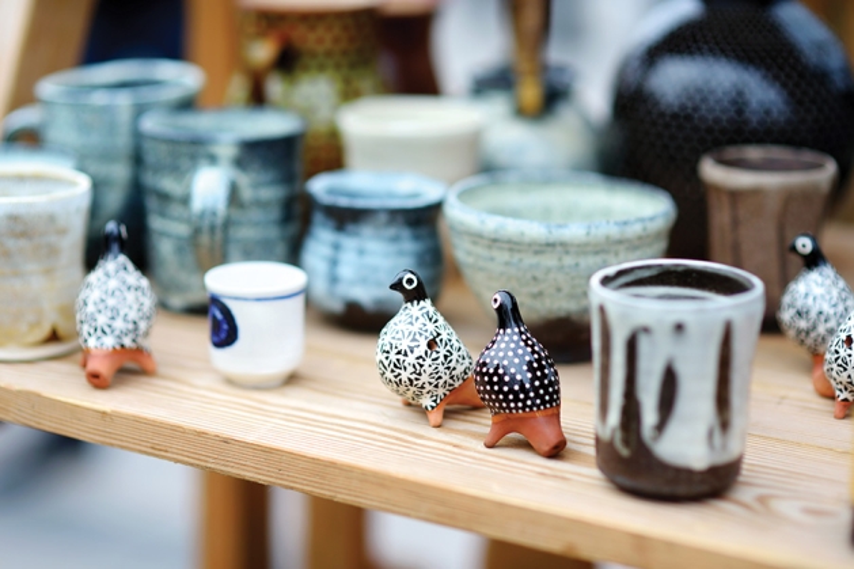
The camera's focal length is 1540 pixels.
Estimate the dark bird figurine with white dots at (x=519, y=383)'s real width, not how big it looks in the image. Answer in cm. Answer: 3.9
Longest side of the stoneware cup at (x=674, y=374) — how long? Answer in cm. Answer: 10.5
Which is nearer to the camera, would you say: the stoneware cup at (x=674, y=374) or the speckled glazed bowl at (x=553, y=242)? Answer: stoneware cup
Jaw opening for the ceramic bird figurine at (x=114, y=313)? Answer in cm. Answer: 4.1
Jaw opening for the tall speckled mug at (x=219, y=194)? Answer in cm. Answer: 9.9
